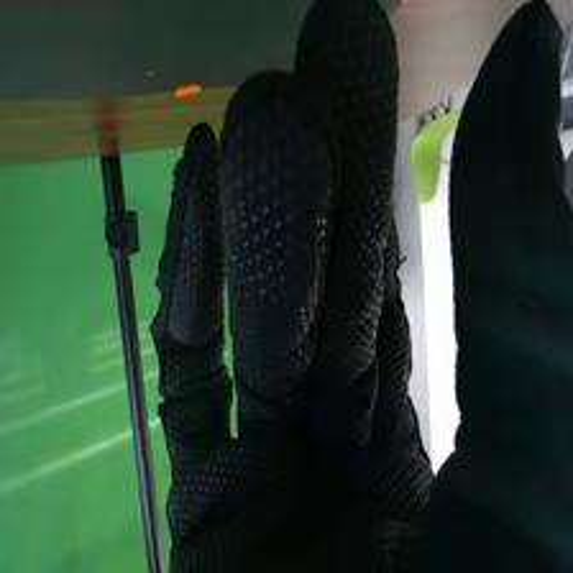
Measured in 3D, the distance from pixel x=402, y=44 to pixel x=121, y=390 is 1.19 m.
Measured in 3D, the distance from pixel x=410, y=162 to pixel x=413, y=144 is 0.11 m.
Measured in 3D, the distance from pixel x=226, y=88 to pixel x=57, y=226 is 1.06 m.
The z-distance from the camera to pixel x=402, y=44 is 0.27 m.
